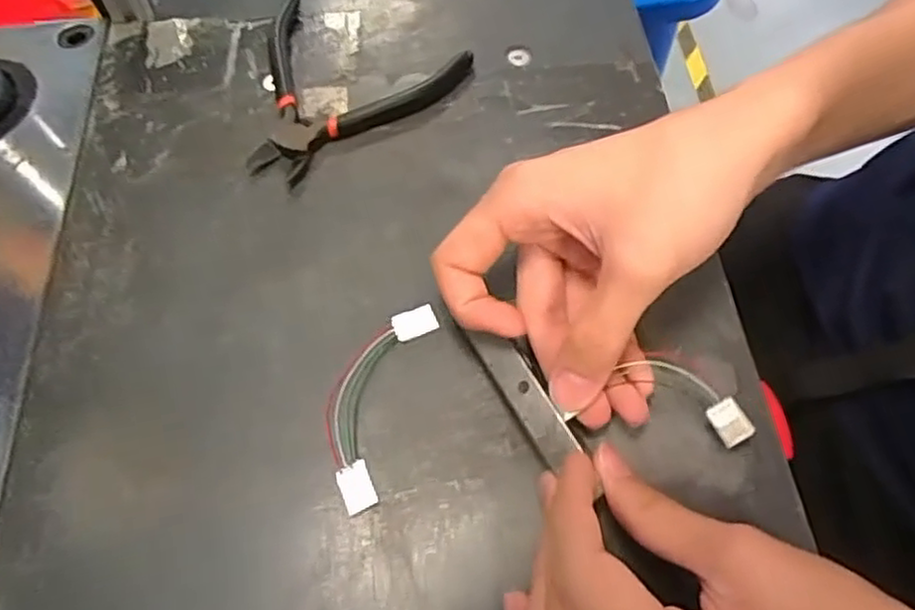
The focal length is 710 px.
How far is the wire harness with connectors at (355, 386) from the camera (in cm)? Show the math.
Edges: (424, 304), (349, 517)
Actual size: about 9.1 cm
Apparent size = sqrt((424 - 349)^2 + (517 - 304)^2) = 226 px
Distance = focal length * actual size / apparent size = 710 * 9.1 / 226 = 28.6 cm
